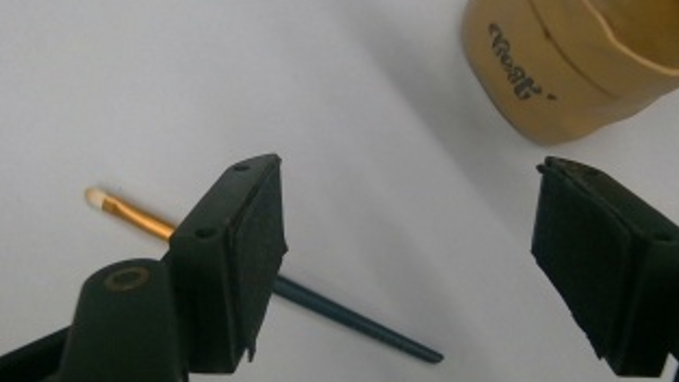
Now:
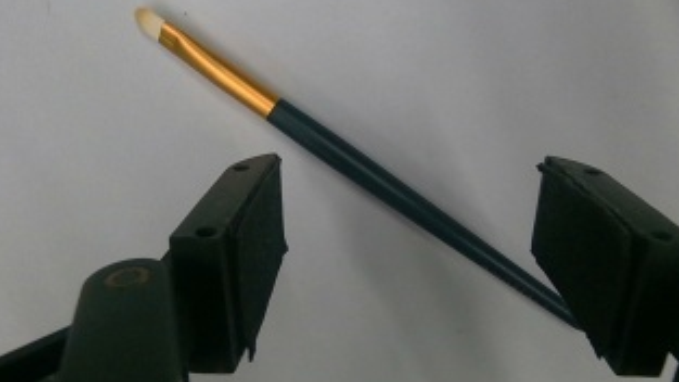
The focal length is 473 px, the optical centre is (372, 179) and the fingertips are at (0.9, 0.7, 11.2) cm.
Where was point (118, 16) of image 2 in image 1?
[71, 196]
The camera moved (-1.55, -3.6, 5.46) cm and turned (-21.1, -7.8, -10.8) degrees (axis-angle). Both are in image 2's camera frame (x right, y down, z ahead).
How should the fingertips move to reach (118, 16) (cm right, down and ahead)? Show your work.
In image 1: (71, 196)
Lens distortion: small
Corrected for the turn = (71, 196) rotated by (21.1, 7.8, 10.8) degrees = (155, -31)
Parallax in y = -31 - 16 = -47 px
Pixels from centre = -31 - 179 = -210 px
Depth = (focal length * move down - pixels from centre * move ahead) / parallax = (473 * (-3.6) - (-210) * 5.46) / (-47) = (-1702.8 - (-1146.6)) / (-47) = -556.2 / (-47) = 11.8 cm
Right of the camera = (x - centre x) * depth / focal length = (118 - 372) * 11.8 / 473 = -6.3 cm
Down from the camera = (y - centre y) * depth / focal length = (16 - 179) * 11.8 / 473 = -4.1 cm
From the fingertips = (right, down, depth) - fingertips = (-6.3, -4.1, 11.8) - (0.9, 0.7, 11.2) = (-7.2, -4.8, 0.6) cm
Would the fingertips close on that exact spot? no
